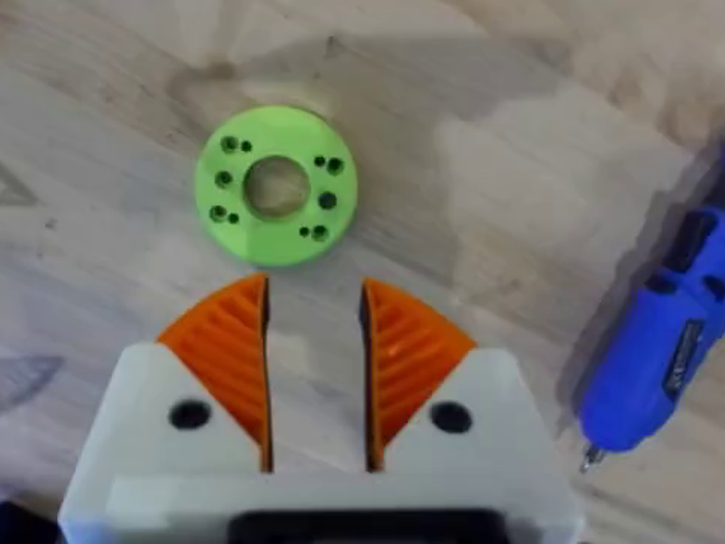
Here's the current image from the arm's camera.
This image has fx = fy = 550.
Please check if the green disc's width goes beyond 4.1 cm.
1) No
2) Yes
2)
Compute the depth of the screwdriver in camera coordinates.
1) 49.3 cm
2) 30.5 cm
2)
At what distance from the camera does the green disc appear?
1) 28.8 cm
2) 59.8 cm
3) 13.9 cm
1)
